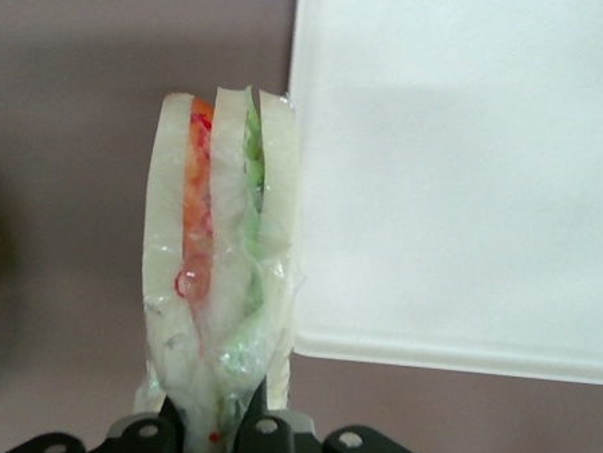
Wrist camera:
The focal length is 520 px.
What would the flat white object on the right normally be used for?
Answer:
It looks like a tray, which is normally used for holding or carrying things.
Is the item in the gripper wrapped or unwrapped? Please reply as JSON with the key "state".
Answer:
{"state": "wrapped"}
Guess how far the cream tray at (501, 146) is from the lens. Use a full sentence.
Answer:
The camera is separated from the cream tray at (501, 146) by 0.315 meters.
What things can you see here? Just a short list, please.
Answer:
a wrapped sandwich, a white tray, black gripper fingers, a brownish surface
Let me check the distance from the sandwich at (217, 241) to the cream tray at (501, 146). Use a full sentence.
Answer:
distance from the sandwich at (217, 241) to the cream tray at (501, 146) is roughly 0.220 meters
